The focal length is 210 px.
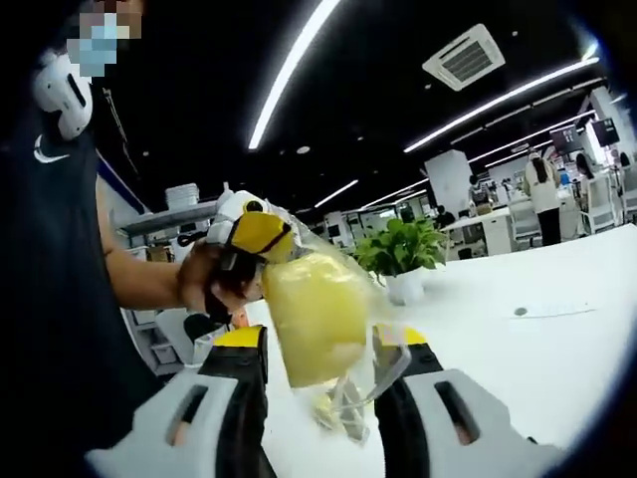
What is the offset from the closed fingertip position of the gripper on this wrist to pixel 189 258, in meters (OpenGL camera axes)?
(-0.172, 0.027, -0.095)

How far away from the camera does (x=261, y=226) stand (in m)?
0.133

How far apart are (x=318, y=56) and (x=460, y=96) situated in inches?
98.32

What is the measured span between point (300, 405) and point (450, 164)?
236.04 inches

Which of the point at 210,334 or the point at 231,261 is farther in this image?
the point at 210,334

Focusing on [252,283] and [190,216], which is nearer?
[252,283]

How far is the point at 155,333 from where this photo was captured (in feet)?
6.212

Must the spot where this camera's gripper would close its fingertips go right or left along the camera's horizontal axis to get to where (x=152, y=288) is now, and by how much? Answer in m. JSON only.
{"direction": "left", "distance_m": 0.265}

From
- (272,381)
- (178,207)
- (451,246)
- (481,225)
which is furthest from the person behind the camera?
(451,246)

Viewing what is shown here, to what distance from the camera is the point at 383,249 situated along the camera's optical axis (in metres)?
0.714

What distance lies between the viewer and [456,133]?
3.804 metres

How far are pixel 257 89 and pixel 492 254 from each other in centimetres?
374.6

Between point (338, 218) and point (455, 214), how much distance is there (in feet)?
10.939

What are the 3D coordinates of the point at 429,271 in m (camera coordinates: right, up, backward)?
(0.594, -0.196, -1.017)

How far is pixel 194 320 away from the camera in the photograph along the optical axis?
4.058 ft

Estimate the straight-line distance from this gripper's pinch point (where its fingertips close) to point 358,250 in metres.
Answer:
0.677

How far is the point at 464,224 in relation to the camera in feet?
8.867

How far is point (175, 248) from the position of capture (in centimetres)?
182.5

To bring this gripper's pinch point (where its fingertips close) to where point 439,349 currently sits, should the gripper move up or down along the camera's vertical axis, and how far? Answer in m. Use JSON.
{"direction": "down", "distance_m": 0.208}

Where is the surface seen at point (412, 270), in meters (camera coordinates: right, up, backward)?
(0.331, -0.125, -0.692)

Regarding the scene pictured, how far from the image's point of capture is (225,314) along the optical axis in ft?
0.721

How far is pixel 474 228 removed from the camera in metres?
2.948

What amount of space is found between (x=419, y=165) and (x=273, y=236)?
20.835 ft

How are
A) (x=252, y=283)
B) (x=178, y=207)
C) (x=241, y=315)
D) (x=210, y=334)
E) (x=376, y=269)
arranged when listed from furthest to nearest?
(x=178, y=207), (x=210, y=334), (x=241, y=315), (x=376, y=269), (x=252, y=283)

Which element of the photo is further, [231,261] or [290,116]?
[290,116]

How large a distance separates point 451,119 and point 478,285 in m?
3.796

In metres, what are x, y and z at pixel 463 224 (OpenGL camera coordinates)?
(2.226, 0.166, -2.710)
